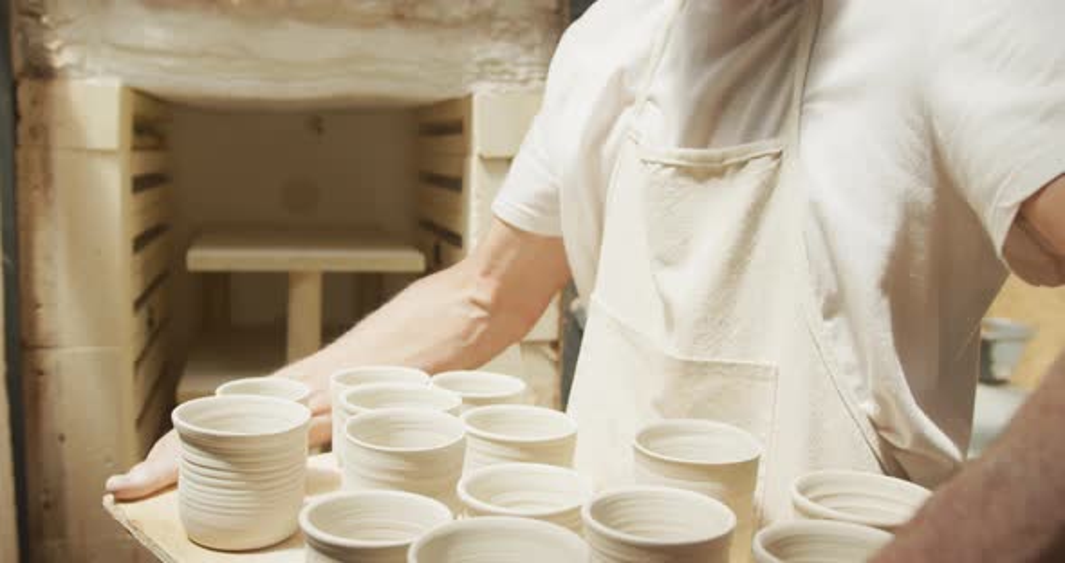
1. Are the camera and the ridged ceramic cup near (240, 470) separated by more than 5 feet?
nope
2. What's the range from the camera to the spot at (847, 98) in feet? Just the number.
4.0
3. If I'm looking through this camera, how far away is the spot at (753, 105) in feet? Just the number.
4.2
